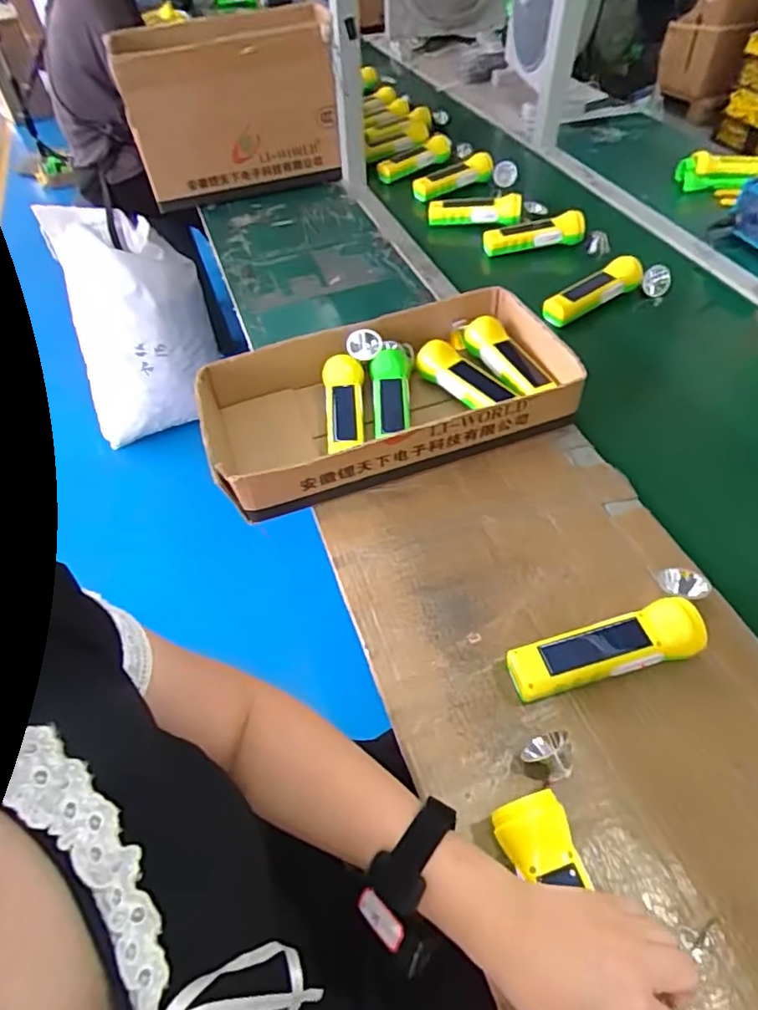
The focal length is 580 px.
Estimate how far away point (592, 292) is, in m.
0.842
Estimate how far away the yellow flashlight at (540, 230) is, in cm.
98.6
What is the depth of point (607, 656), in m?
0.484
